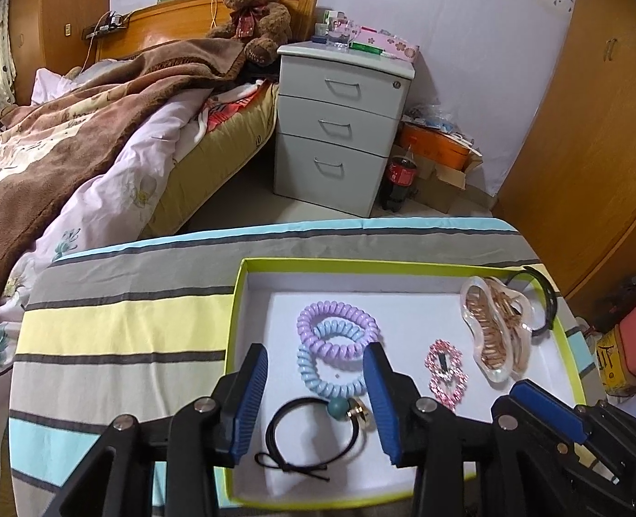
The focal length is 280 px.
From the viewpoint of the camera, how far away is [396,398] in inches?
3.10

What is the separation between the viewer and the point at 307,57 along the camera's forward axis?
67.6 centimetres

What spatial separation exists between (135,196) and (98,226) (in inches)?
3.56

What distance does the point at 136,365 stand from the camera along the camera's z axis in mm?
154

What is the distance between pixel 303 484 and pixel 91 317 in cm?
19.6

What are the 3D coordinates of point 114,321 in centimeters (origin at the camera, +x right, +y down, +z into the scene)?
(-15.4, 4.5, 17.1)

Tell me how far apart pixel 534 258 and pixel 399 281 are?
0.234 m

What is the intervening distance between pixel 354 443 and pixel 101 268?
0.244 meters

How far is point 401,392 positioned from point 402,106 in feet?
2.779

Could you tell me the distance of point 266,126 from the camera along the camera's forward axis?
823 millimetres

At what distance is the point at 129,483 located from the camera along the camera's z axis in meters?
0.040

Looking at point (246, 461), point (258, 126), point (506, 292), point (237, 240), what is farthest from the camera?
point (258, 126)

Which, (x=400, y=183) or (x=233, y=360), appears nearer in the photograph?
(x=233, y=360)

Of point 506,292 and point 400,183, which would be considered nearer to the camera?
point 506,292

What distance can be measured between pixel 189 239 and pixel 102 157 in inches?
16.20

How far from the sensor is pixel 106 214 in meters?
0.339

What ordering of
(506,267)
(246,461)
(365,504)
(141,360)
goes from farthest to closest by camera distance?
(506,267) → (141,360) → (246,461) → (365,504)

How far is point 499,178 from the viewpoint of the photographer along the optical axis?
1.183 metres

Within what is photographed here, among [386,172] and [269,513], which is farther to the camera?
[386,172]

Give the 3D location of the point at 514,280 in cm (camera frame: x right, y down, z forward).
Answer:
(19.0, 1.8, 22.5)

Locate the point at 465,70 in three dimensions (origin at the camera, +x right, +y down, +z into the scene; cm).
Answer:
(63.2, -81.9, 89.6)

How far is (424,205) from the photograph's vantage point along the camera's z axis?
1.171 m

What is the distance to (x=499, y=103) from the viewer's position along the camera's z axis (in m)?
0.937
